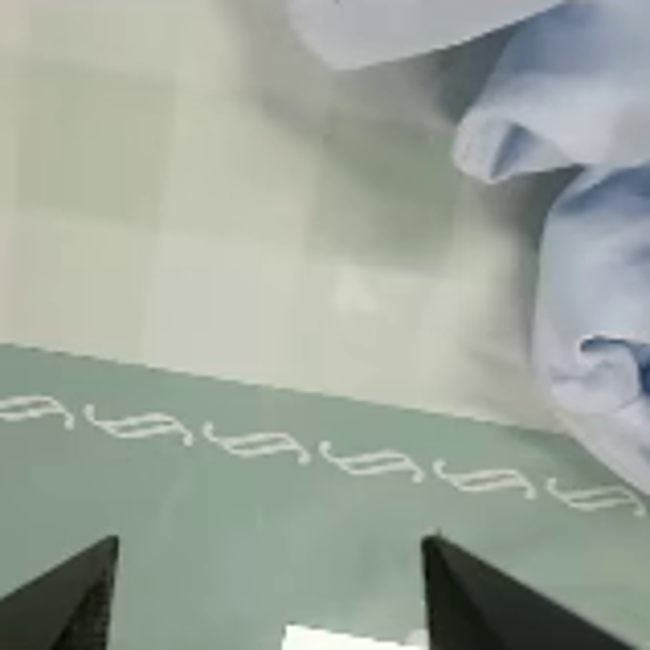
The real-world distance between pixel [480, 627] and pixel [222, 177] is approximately 0.150 meters.
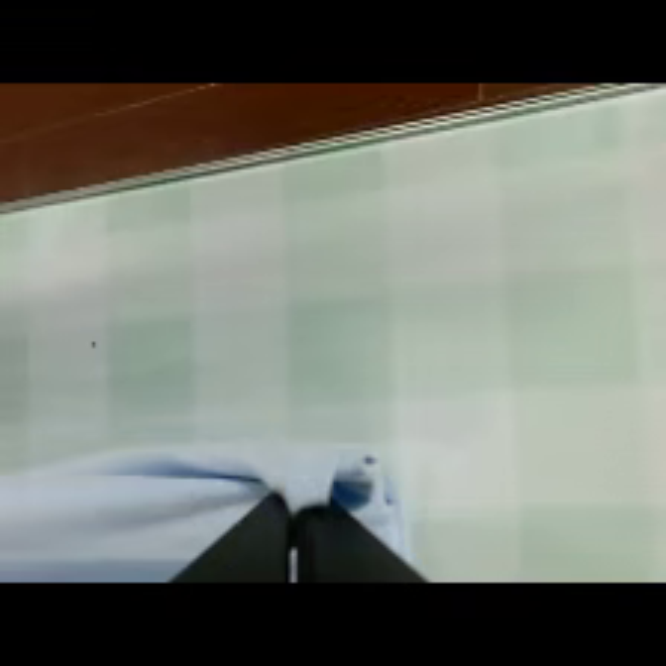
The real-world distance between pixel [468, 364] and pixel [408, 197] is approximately 0.064 meters.
